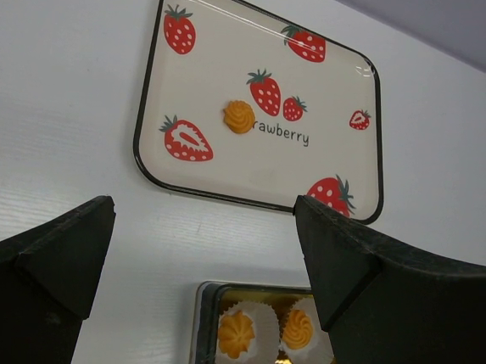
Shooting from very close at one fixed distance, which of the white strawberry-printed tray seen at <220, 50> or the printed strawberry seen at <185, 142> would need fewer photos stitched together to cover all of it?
the printed strawberry
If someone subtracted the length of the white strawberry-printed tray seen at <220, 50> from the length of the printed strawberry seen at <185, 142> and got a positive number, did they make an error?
yes
